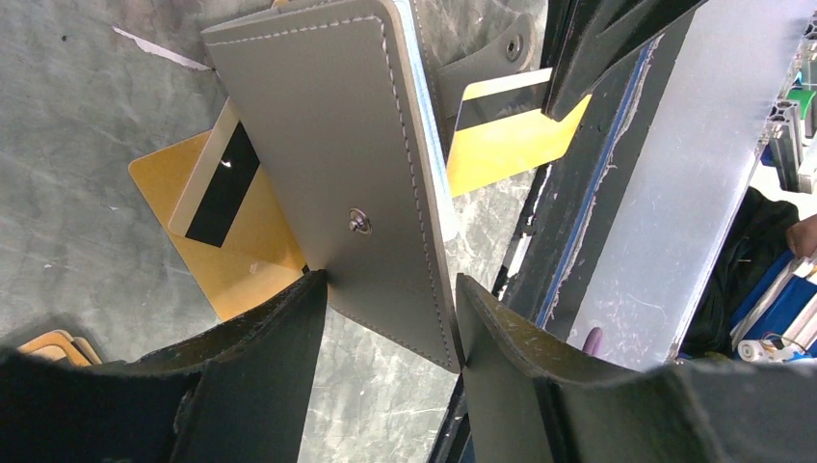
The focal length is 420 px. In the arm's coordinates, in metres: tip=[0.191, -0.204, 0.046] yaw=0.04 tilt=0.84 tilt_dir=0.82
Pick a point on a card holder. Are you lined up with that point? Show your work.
Card holder: at (316, 63)
Spot straight below the gripper: (334, 249)
Error right in the image ≈ -0.031 m
Error up in the image ≈ 0.071 m
Image right, in the arm's axes = (cos(yaw), sin(yaw)) = (cos(0.04), sin(0.04)) = (0.999, 0.040)
Image up, in the arm's axes = (-sin(yaw), cos(yaw)) = (-0.040, 0.999)
Move = error right · image right + error up · image up = -0.031 · (0.999, 0.040) + 0.071 · (-0.040, 0.999) = (-0.034, 0.070) m
Target = tip + move = (0.191, -0.204) + (-0.034, 0.070) = (0.157, -0.134) m
Length of the move = √((-0.034)² + 0.070²) = 0.078 m
Lined up (within 0.02 m)? 0.078 ≥ 0.02, so no
